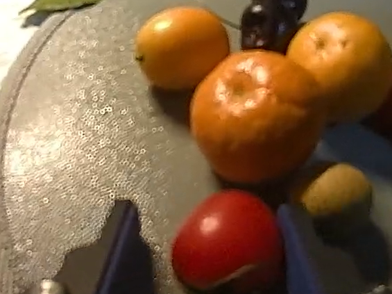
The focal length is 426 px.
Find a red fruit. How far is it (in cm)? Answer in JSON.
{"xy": [228, 241], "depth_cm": 10.1}
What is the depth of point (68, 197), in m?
0.135
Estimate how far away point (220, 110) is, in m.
0.128
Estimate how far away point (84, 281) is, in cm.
8.2
